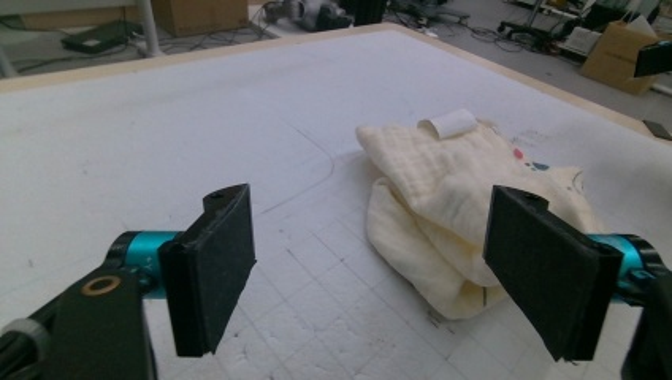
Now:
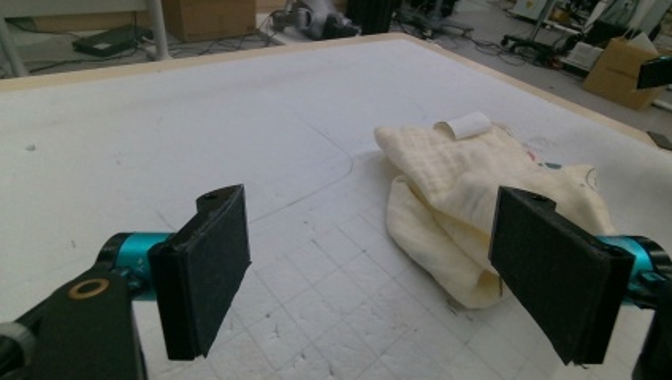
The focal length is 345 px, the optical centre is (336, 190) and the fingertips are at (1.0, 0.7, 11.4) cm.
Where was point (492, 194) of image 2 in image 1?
[475, 198]
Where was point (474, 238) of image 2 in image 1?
[456, 245]
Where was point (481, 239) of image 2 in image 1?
[462, 246]
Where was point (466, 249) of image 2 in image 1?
[448, 256]
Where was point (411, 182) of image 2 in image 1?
[392, 185]
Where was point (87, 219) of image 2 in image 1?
[48, 235]
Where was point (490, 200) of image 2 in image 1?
[472, 205]
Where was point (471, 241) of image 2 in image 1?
[453, 248]
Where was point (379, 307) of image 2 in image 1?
[355, 322]
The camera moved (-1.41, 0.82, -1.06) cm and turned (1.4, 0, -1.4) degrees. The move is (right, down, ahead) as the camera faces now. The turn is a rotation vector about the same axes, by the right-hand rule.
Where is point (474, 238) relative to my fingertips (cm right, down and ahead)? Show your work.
Same point in image 1: (456, 245)
Lens distortion: small
Without the rotation = (456, 245) rotated by (-1.4, 0, 1.4) degrees = (455, 257)
Disparity in x = 455 − 474 = -19 px
Pixels from centre = 455 − 336 = 119 px
Depth = (focal length × move right − pixels from centre × move ahead) ÷ disparity = (345 × (-1.41) − 119 × (-1.06)) ÷ (-19) = (-486.45 − (-126.14)) ÷ (-19) = -360.31 ÷ (-19) = 19.0 cm
Right of the camera = (x − centre x) × depth ÷ focal length = (474 − 336) × 19.0 ÷ 345 = 7.6 cm
Down from the camera = (y − centre y) × depth ÷ focal length = (238 − 190) × 19.0 ÷ 345 = 2.6 cm
From the fingertips = (right, down, depth) − fingertips = (7.6, 2.6, 19.0) − (1.0, 0.7, 11.4) = (6.6, 1.9, 7.6) cm
Between the fingers? no
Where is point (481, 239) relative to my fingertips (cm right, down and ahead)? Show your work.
Same point in image 1: (462, 246)
Lens distortion: small
Without the rotation = (462, 246) rotated by (-1.4, 0, 1.4) degrees = (461, 258)
Disparity in x = 461 − 481 = -20 px
Pixels from centre = 461 − 336 = 125 px
Depth = (focal length × move right − pixels from centre × move ahead) ÷ disparity = (345 × (-1.41) − 125 × (-1.06)) ÷ (-20) = (-486.45 − (-132.5)) ÷ (-20) = -353.95 ÷ (-20) = 17.7 cm
Right of the camera = (x − centre x) × depth ÷ focal length = (481 − 336) × 17.7 ÷ 345 = 7.4 cm
Down from the camera = (y − centre y) × depth ÷ focal length = (239 − 190) × 17.7 ÷ 345 = 2.5 cm
From the fingertips = (right, down, depth) − fingertips = (7.4, 2.5, 17.7) − (1.0, 0.7, 11.4) = (6.4, 1.8, 6.3) cm
Between the fingers? no
